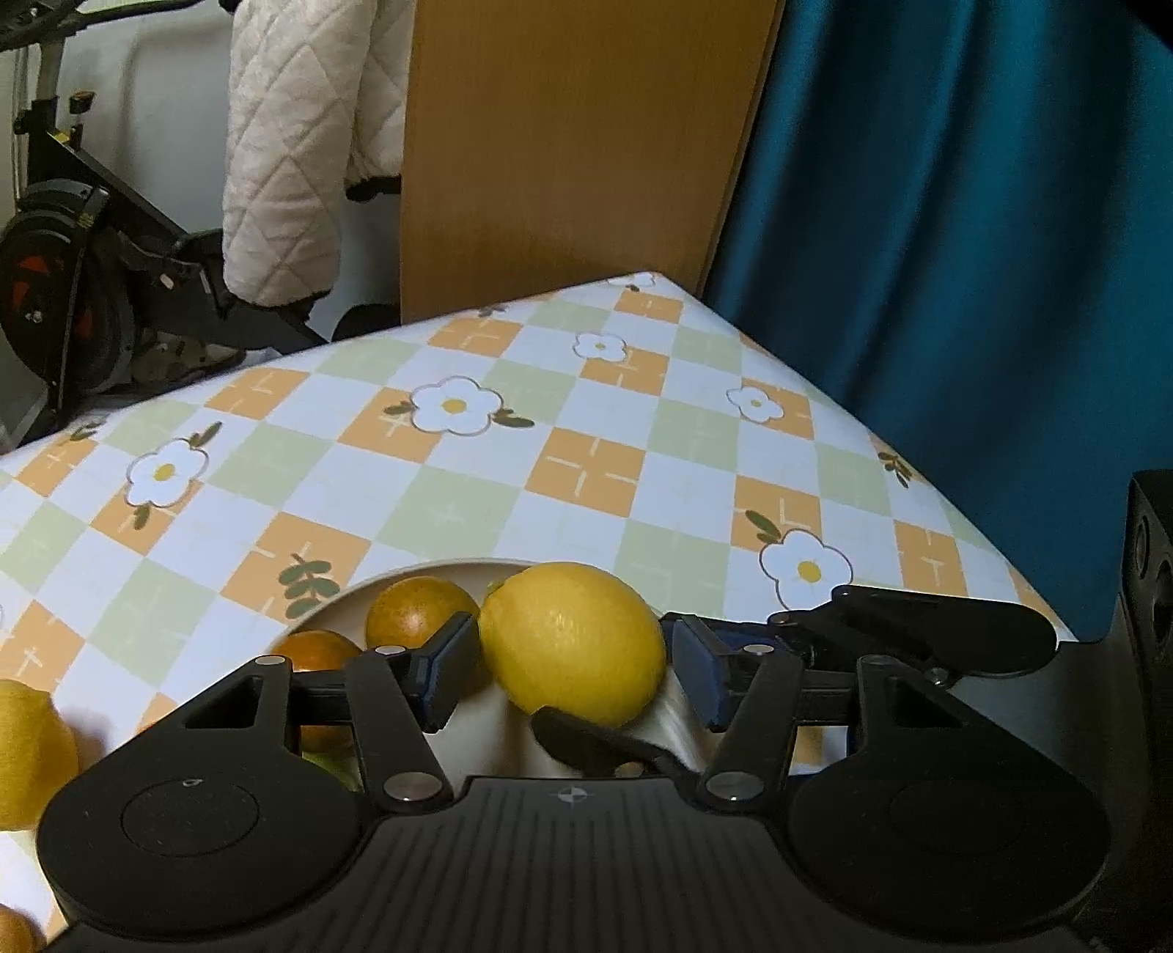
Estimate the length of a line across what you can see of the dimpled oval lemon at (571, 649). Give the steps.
True span ≈ 4.2 cm
Edge pixels: (562, 709), (584, 565)
Apparent span = √((584 − 562)² + (709 − 565)²) = 146 px
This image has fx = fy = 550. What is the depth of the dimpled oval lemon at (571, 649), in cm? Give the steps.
Depth = focal length × true span / apparent span = 550 × 4.2 / 146 = 15.8 cm
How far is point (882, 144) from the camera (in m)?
0.35
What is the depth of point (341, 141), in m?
0.49
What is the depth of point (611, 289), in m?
0.47
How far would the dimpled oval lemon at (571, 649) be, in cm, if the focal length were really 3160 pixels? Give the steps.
Depth = focal length × true span / apparent span = 3160 × 4.2 / 146 = 90.9 cm
